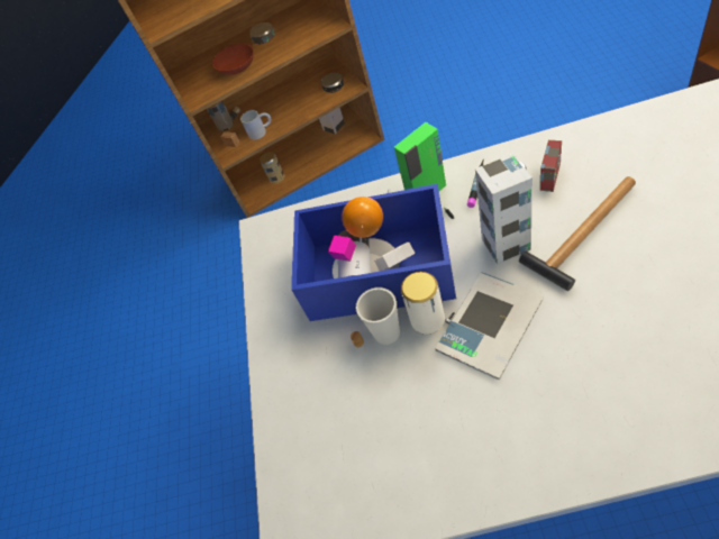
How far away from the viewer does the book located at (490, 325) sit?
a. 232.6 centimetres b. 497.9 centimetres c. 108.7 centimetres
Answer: c.
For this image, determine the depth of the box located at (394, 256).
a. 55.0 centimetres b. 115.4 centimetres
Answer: b.
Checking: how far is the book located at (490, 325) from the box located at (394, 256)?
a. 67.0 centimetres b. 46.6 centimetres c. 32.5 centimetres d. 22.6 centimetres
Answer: d.
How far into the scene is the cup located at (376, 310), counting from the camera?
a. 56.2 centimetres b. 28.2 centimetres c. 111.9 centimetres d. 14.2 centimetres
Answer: c.
